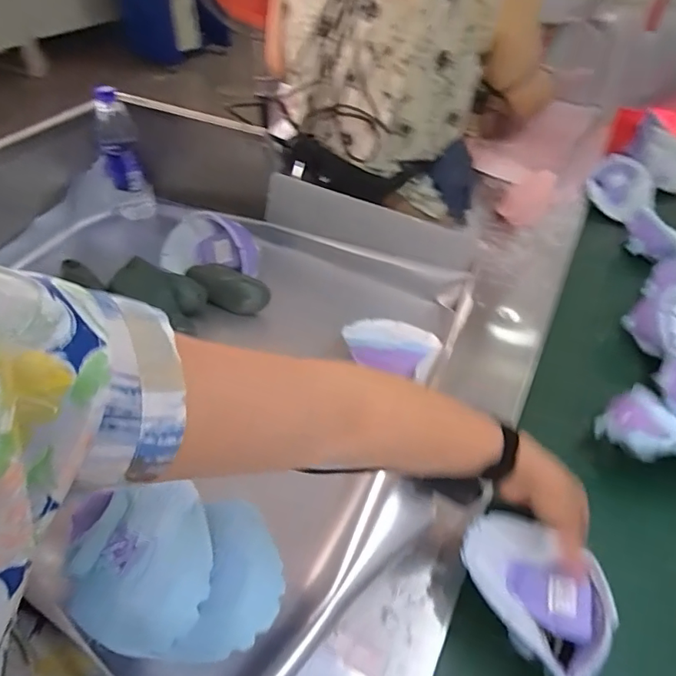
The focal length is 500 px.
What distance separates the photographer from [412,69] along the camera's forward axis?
78.3 cm

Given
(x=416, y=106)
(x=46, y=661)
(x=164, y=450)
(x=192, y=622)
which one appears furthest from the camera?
(x=416, y=106)

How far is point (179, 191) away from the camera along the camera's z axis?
1.03 metres

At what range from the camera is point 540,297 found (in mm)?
916

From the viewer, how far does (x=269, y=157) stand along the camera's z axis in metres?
0.87

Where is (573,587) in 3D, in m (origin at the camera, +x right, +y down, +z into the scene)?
(0.228, 0.242, 0.483)

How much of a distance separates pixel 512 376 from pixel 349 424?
57.4 centimetres

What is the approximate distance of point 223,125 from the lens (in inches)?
33.54

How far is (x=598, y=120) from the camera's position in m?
1.56

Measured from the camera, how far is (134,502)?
46.2 centimetres

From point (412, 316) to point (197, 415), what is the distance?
548 mm

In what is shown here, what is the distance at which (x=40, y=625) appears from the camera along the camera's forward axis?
1.540ft

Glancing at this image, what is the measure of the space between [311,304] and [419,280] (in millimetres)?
192

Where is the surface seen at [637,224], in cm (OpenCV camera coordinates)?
(61.5, -23.3, 102.2)

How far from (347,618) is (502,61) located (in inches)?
34.38

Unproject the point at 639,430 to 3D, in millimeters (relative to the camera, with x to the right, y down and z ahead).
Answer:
(367, 113, 606)

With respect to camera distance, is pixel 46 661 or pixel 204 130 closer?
pixel 46 661

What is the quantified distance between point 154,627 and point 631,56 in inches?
69.33

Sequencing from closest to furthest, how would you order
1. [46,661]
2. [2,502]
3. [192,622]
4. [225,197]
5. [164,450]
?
[2,502] → [164,450] → [192,622] → [46,661] → [225,197]

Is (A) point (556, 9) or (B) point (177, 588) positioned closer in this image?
(B) point (177, 588)

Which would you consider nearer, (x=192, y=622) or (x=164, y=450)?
(x=164, y=450)

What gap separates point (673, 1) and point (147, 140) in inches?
54.89

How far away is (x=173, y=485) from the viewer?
467 millimetres
